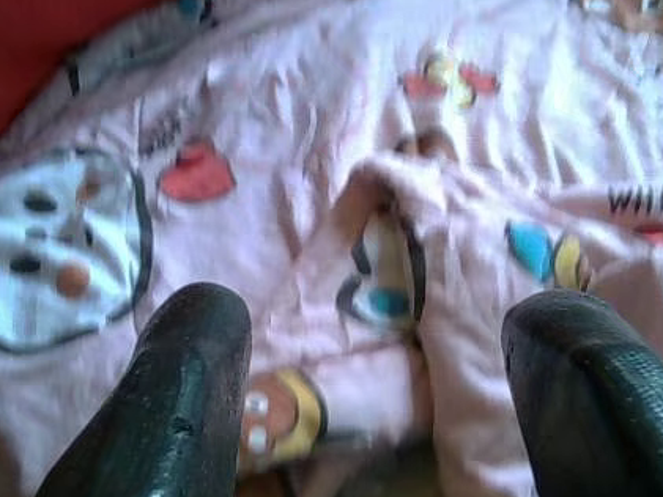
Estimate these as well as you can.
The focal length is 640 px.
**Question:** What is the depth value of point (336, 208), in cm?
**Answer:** 51.4 cm.

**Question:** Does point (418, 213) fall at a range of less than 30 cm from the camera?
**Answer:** Nope.

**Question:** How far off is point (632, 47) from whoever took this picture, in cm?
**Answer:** 75.6 cm.

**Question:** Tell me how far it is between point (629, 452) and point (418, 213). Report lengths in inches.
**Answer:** 14.8 in

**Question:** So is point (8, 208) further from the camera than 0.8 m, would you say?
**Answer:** Nope.

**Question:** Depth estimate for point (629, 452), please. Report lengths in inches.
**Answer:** Maybe 2.4 in.

